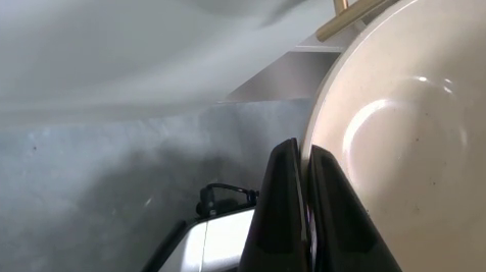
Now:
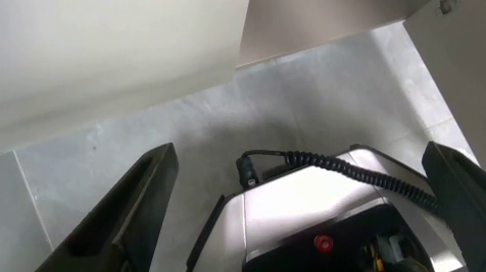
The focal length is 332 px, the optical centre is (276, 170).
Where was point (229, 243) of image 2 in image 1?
[185, 268]
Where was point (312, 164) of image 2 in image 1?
hidden
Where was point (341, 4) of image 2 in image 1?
[301, 71]
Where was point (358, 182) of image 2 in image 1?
hidden
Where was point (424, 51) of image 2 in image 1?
hidden
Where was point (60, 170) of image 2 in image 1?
out of view
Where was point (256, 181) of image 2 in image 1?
[216, 212]
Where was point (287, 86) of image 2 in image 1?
[241, 126]
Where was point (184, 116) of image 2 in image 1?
[140, 135]
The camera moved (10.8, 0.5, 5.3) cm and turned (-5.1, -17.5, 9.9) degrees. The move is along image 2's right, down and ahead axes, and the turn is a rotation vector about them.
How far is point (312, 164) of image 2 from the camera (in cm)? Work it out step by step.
In image 1: hidden, so can't triangulate
Depth ≈ 49.9 cm
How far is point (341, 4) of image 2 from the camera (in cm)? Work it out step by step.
In image 1: (301, 71)
Lens distortion: small
With the camera's turn undone = (301, 71) rotated by (5.1, 17.5, -9.9) degrees = (388, 17)
Parallax in x = 388 - 341 = 47 px
Pixels from centre = 388 - 276 = 112 px
Depth = (focal length · move right - pixels from centre · move ahead) / parallax = (332 · 10.8 - 112 · 5.3) / 47 = (3585.6 - 593.6) / 47 = 2992 / 47 = 63.7 cm
